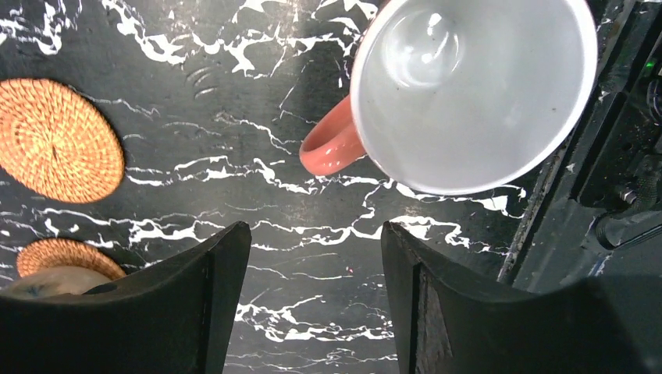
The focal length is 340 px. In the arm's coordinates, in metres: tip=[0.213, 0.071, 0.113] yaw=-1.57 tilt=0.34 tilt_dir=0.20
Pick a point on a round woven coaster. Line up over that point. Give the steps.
Round woven coaster: at (61, 151)
Where the gripper would land: (328, 139)
Error right in the image ≈ -0.198 m
Error up in the image ≈ -0.010 m
Image right, in the arm's axes = (cos(yaw), sin(yaw)) = (cos(-1.57), sin(-1.57)) = (0.001, -1.000)
Image up, in the arm's axes = (-sin(yaw), cos(yaw)) = (1.000, 0.001)
Move = error right × image right + error up × image up = -0.198 × (0.001, -1.000) + (-0.010) × (1.000, 0.001) = (-0.010, 0.198) m
Goal = tip + move = (0.213, 0.071) + (-0.010, 0.198) = (0.203, 0.269) m
Length of the move = √((-0.010)² + 0.198²) = 0.198 m
Already lined up (within 0.02 m)? 0.198 ≥ 0.02, so no
